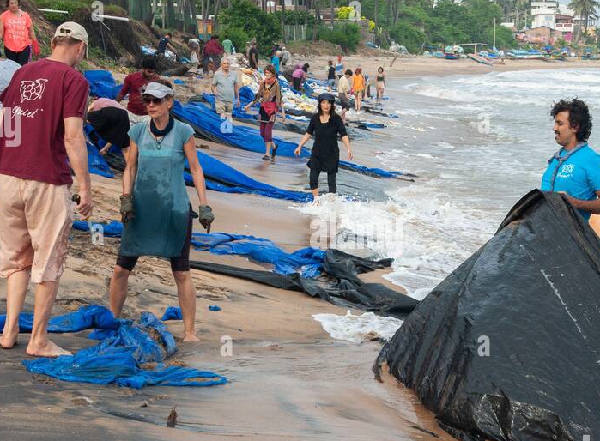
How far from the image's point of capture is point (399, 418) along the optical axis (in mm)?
4586

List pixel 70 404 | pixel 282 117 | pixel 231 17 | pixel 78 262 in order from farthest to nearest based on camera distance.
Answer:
pixel 231 17 → pixel 282 117 → pixel 78 262 → pixel 70 404

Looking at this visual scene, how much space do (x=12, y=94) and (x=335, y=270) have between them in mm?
4032

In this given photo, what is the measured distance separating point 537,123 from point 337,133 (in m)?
20.4

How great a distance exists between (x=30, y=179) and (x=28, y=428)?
1.48 meters

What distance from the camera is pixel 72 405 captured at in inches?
162

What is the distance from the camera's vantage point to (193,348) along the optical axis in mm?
5665

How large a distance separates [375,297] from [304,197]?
4919 millimetres

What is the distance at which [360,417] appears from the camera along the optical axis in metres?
4.58

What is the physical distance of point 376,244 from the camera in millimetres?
10237

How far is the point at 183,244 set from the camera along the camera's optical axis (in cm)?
564

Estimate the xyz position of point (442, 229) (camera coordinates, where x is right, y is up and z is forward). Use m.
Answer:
(1.75, -0.11, 11.51)

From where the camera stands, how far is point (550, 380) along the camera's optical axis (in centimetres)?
414

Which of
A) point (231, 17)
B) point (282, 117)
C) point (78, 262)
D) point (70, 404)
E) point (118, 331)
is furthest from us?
point (231, 17)

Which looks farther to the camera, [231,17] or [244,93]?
[231,17]

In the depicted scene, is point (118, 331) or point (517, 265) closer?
point (517, 265)

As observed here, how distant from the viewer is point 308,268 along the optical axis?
8.37 meters

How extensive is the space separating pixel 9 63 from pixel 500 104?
3569 centimetres

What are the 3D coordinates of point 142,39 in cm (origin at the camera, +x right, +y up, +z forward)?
(-528, 604, 3244)

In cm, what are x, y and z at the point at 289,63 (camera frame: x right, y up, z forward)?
(-34, 541, 3311)

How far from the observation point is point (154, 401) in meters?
4.43

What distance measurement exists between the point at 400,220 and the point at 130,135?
255 inches

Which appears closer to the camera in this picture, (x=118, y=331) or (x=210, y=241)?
(x=118, y=331)
